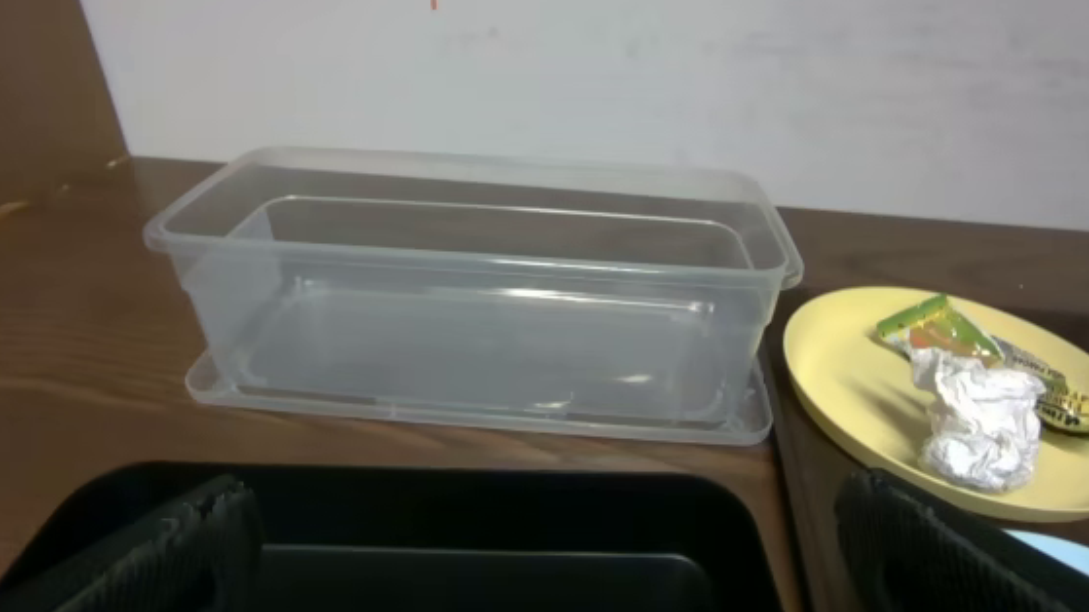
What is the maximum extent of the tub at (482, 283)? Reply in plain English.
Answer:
Best guess, 11.4 in.
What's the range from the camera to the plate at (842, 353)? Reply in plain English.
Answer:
The plate at (842, 353) sits about 15.5 in away.
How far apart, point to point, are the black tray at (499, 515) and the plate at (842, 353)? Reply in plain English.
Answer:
Somewhere around 9.7 in.
